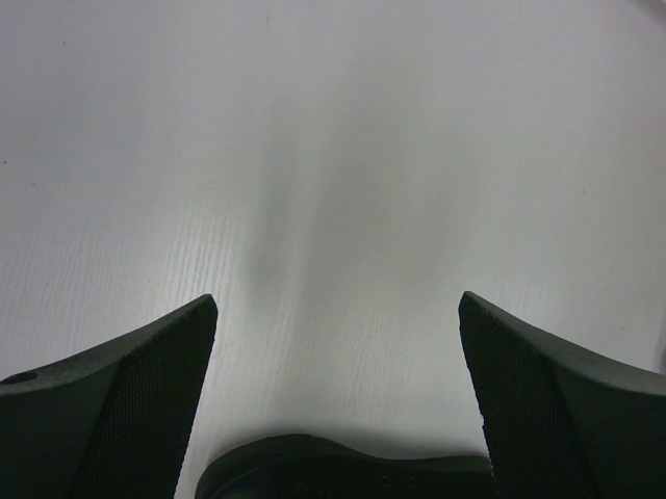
If I wanted my jaws lined up with the black shoe at 299,467, how far would I slide sideways, in metres?
Answer:
Left: 0.026m.
